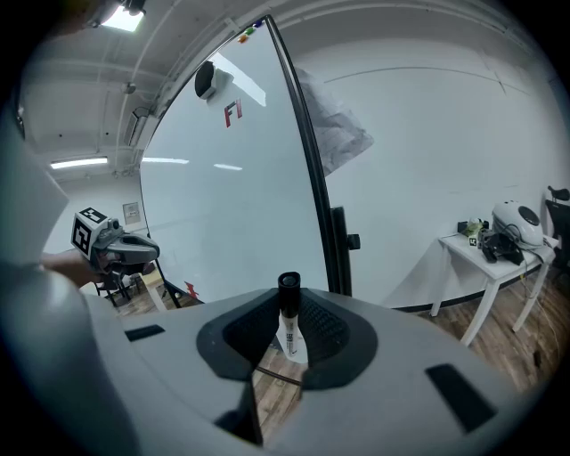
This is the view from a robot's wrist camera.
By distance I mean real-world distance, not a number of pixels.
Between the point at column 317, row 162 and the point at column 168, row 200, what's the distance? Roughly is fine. Around 58 cm, point to point.
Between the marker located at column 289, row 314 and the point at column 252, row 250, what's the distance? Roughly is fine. Around 20 cm, point to point.
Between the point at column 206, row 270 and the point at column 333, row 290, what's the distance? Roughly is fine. Around 40 cm, point to point.
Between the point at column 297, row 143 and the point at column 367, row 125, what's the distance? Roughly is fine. Around 14 cm, point to point.
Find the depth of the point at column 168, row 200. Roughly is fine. 44 cm or so.
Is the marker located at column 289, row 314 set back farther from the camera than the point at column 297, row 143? No
